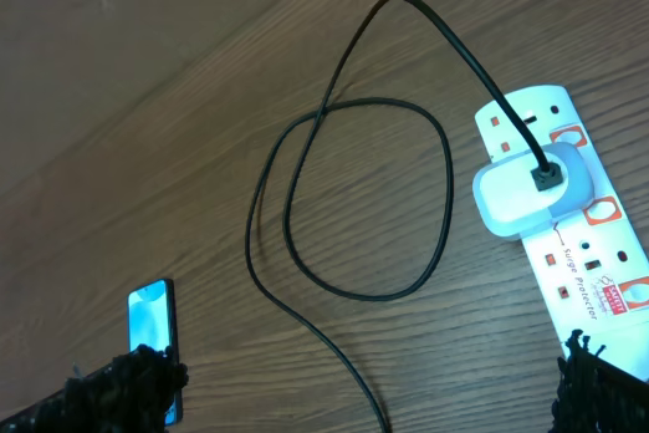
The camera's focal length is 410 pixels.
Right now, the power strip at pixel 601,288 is 21 centimetres from the gripper tips.
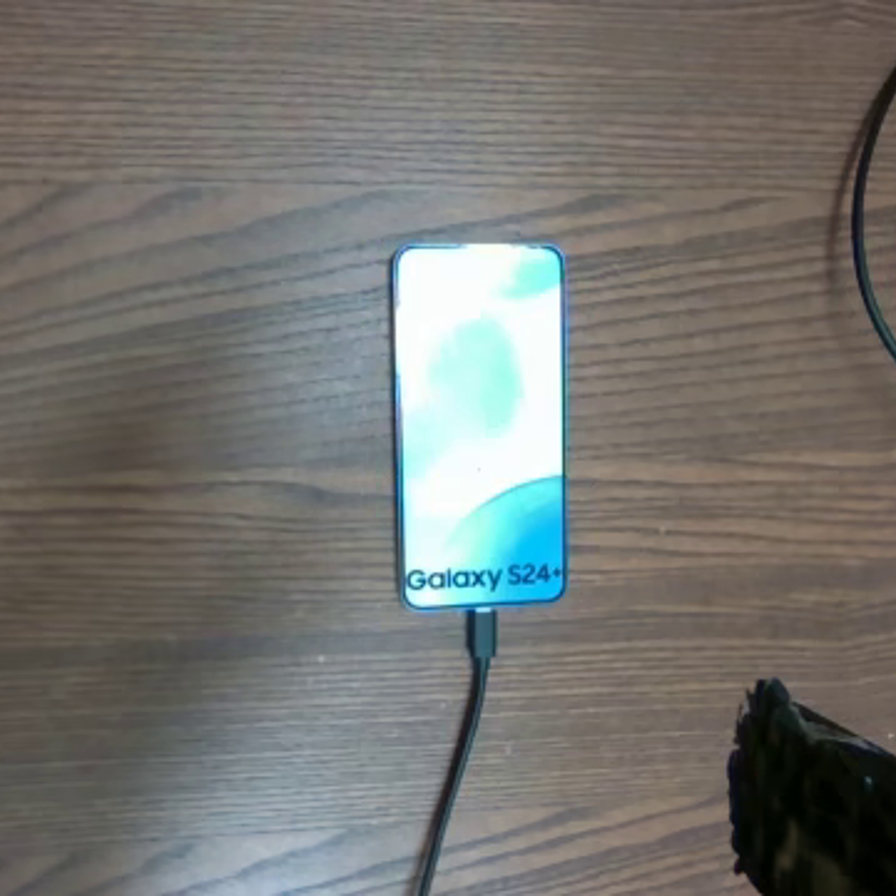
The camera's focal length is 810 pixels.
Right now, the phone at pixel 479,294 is 27 centimetres from the gripper tips.
